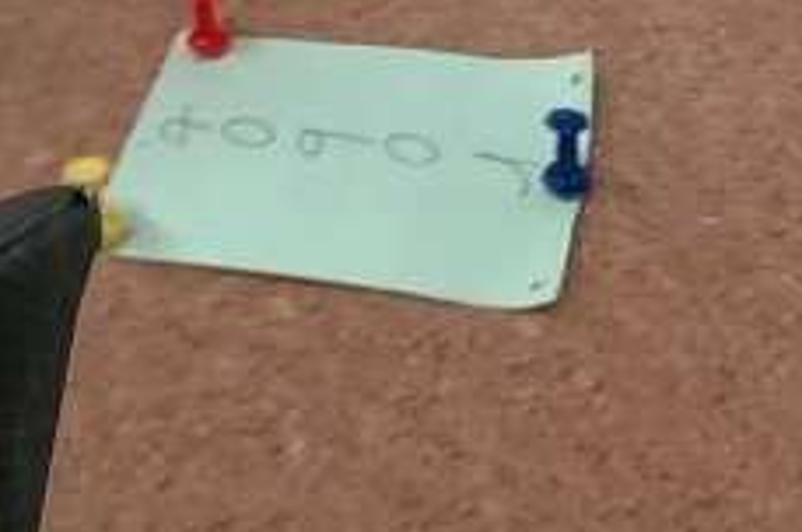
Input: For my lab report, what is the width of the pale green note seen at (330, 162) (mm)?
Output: 69 mm
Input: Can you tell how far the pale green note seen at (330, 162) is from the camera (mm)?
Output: 225 mm
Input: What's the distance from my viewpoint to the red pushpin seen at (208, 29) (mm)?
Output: 244 mm
